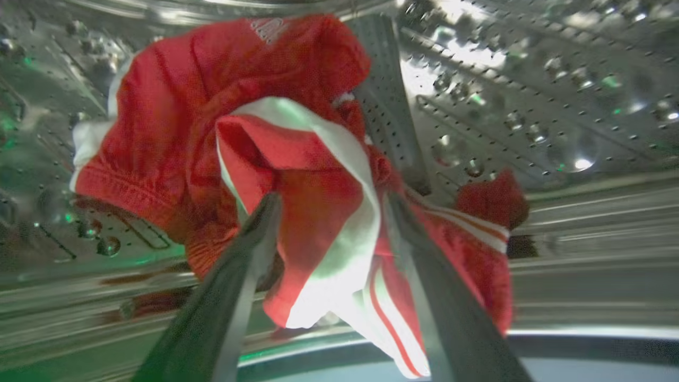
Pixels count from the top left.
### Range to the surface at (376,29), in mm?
Roughly 276mm.

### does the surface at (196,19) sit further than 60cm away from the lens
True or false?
False.

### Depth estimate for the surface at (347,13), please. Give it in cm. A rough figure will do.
28cm, roughly.

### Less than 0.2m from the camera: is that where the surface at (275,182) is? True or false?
True.

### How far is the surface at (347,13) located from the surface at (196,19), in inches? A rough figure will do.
Roughly 6in in a straight line.

